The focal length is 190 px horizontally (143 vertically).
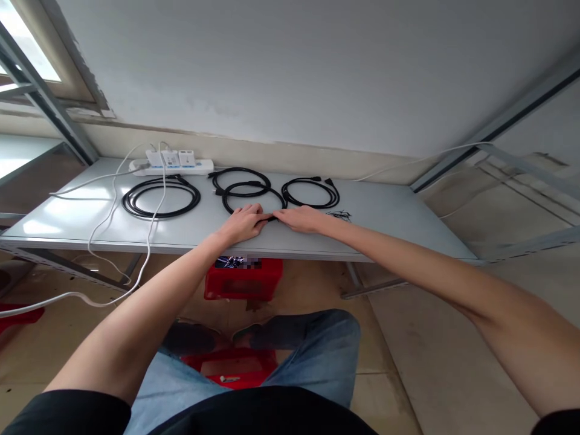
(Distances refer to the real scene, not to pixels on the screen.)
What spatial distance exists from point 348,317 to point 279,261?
1.019 feet

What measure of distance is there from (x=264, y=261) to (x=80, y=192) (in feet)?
1.96

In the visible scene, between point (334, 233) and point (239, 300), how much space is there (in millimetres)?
874

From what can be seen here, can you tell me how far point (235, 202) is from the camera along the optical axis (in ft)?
1.66

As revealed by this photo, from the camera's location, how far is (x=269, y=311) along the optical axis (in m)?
1.01

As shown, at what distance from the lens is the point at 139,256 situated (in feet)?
2.82

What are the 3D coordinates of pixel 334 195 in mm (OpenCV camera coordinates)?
(135, -94, 636)

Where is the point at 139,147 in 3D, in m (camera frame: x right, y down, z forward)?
(-0.397, -0.246, 0.449)

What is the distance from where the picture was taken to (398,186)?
800mm

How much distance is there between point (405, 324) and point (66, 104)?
1.51 meters

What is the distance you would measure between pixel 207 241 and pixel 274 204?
0.25m

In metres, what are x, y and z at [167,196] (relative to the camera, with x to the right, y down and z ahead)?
(-0.325, -0.073, 0.464)

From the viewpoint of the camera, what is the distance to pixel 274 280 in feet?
2.51

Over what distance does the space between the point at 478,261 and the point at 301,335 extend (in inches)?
23.00

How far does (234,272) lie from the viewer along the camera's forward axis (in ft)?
2.23

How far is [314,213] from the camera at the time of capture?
42.8 cm

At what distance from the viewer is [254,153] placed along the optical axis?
23.98 inches

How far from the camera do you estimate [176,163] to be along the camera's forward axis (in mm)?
518
